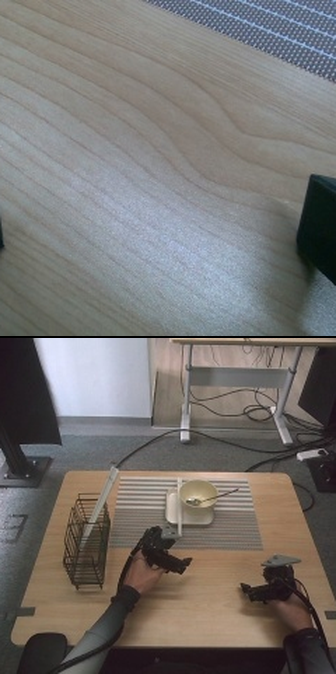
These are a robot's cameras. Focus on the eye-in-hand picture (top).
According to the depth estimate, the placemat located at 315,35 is 5.9 inches from the camera.
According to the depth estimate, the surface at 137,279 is 3.6 inches from the camera.
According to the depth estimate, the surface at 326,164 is 4.7 inches from the camera.
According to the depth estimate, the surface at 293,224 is 4.2 inches from the camera.
